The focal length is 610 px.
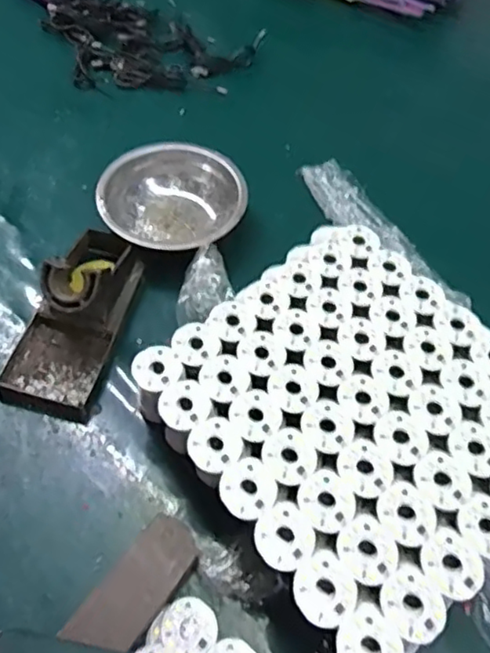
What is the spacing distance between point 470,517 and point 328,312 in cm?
14.6

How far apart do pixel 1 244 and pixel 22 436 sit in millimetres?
182

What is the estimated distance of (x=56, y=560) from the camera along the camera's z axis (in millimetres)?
390

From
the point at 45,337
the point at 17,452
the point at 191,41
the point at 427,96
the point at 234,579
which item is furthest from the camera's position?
the point at 427,96

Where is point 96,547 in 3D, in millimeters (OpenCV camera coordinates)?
(-92, 132, 395)

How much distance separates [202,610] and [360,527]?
103 millimetres

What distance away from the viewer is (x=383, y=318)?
431 millimetres

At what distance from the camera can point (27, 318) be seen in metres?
0.479

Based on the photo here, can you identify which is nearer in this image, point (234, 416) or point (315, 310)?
point (234, 416)

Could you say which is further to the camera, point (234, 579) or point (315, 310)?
point (315, 310)

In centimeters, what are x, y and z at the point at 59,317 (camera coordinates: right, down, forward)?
(-14.3, -0.7, 46.8)

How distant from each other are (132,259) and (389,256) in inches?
8.02

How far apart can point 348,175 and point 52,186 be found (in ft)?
0.932

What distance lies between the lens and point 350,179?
1.906ft

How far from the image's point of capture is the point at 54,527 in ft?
1.317

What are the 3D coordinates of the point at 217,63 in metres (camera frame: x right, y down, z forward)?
(-0.031, -0.309, 0.682)

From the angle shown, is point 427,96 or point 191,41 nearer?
point 191,41

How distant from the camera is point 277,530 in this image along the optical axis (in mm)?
354

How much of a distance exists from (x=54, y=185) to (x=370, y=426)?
0.364 meters

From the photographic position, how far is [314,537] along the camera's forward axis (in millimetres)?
354

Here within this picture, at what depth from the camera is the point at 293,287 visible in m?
0.441

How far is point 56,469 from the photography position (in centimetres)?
42.0

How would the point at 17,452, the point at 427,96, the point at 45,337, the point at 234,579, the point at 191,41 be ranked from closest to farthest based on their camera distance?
the point at 234,579 → the point at 17,452 → the point at 45,337 → the point at 191,41 → the point at 427,96
